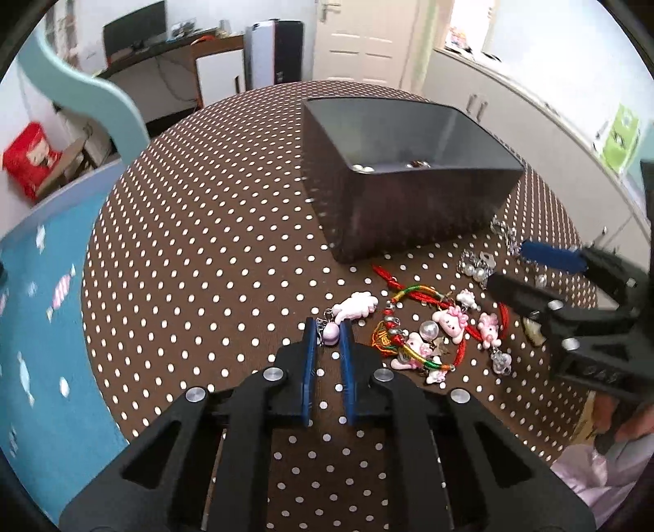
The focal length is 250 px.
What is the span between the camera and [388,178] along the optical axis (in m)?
0.10

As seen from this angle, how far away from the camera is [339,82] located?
355mm

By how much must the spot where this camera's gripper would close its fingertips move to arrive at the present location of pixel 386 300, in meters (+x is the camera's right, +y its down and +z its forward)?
(0.035, -0.014, 0.010)

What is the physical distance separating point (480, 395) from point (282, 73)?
177.6cm

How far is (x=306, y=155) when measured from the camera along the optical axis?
161 millimetres

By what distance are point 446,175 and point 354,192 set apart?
5.0 cm

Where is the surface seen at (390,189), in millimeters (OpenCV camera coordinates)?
(29, -34, 108)

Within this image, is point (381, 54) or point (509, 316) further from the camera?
point (381, 54)

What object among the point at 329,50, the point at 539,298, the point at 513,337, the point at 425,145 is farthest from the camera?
the point at 329,50

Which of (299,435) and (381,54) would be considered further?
(381,54)

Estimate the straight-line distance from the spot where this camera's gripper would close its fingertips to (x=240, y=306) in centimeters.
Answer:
4.9

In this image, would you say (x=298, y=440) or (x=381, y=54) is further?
(x=381, y=54)

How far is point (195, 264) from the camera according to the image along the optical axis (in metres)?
0.14

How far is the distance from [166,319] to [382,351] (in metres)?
0.12

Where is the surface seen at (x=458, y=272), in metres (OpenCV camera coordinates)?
(0.091, 0.006, 0.156)

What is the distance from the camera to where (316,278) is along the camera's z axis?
5.71 inches

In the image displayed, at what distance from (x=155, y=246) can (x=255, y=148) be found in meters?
0.13

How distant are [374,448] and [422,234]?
0.13 metres

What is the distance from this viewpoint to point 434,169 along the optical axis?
104 mm

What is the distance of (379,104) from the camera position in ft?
0.52

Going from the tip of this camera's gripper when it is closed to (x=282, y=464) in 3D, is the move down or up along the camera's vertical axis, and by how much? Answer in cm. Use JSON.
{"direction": "down", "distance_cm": 5.9}

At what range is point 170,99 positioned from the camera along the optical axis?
140.7 cm

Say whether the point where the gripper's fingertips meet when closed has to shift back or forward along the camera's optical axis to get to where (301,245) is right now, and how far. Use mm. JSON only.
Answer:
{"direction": "forward", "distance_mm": 27}

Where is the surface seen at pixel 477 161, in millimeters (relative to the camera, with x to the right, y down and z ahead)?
(130, -88, 174)

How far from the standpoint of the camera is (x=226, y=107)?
10.96 inches

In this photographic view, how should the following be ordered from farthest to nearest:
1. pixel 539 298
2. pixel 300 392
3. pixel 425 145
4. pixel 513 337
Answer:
pixel 425 145 > pixel 513 337 > pixel 539 298 > pixel 300 392

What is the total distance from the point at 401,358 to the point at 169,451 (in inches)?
4.23
